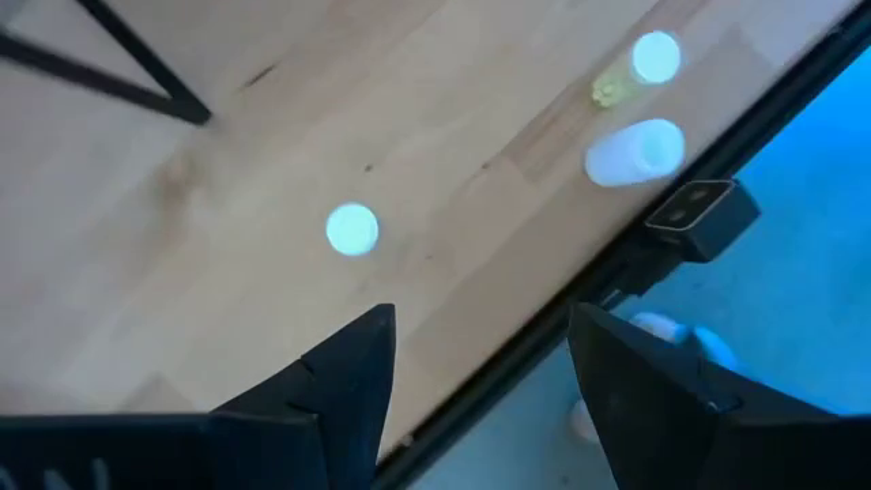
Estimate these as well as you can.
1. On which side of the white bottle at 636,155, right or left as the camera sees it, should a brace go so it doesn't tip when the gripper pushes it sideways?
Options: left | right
right
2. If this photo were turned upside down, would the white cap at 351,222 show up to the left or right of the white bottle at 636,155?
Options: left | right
right
